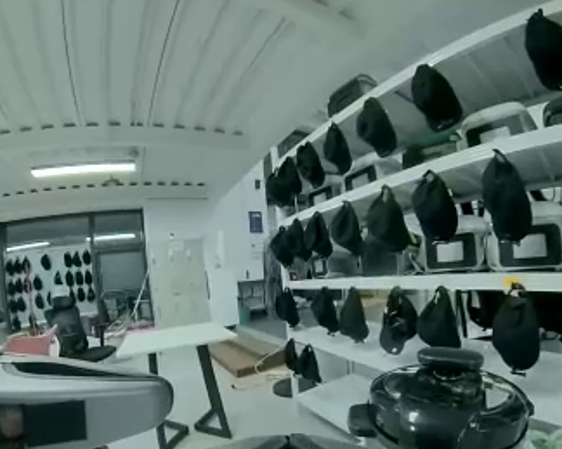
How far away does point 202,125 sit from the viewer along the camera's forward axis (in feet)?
10.354

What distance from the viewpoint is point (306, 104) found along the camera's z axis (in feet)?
8.522

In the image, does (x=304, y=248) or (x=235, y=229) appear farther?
(x=235, y=229)

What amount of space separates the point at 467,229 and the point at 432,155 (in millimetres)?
383

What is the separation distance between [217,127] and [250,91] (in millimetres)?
755

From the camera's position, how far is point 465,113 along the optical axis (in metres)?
1.224

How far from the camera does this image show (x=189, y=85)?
2.449 m

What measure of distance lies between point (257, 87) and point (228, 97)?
32.7 centimetres

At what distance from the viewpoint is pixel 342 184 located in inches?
62.30

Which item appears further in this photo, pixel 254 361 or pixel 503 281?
pixel 254 361

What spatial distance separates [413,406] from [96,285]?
4.943 metres

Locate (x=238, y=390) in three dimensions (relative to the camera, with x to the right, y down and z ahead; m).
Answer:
(-0.429, 1.570, 2.149)

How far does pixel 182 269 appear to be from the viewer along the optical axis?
4211 millimetres

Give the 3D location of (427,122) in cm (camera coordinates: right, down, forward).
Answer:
(54.4, -41.7, 95.2)

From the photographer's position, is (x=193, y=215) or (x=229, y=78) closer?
(x=229, y=78)

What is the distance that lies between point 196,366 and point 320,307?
2.352 metres

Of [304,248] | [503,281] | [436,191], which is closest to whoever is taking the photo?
[503,281]

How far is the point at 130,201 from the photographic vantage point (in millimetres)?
4337

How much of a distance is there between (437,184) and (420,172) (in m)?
0.128

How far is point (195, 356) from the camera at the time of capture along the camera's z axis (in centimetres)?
329.1

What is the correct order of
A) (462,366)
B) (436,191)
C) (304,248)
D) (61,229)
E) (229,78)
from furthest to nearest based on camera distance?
(61,229)
(229,78)
(304,248)
(436,191)
(462,366)

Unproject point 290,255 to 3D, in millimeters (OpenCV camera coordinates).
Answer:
(62, 201, 1727)

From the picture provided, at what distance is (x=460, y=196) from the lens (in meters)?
1.281
